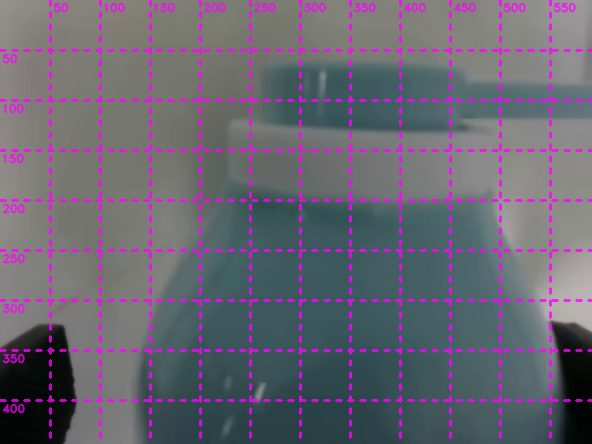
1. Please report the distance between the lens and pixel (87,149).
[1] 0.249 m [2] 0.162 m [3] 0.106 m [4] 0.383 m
2
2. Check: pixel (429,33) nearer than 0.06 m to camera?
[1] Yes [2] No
2
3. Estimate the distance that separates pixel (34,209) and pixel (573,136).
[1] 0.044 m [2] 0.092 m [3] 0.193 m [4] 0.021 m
3
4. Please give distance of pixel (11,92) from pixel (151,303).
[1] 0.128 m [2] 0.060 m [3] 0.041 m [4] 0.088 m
4
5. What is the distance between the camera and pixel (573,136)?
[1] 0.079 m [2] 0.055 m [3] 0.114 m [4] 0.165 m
4
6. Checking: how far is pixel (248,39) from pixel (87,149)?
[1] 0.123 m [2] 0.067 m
2
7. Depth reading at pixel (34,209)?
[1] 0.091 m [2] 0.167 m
2
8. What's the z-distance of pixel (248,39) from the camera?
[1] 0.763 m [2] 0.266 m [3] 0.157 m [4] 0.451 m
3
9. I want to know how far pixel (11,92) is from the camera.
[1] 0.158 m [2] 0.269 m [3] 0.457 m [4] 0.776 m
1
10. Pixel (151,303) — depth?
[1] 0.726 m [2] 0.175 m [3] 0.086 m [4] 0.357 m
2
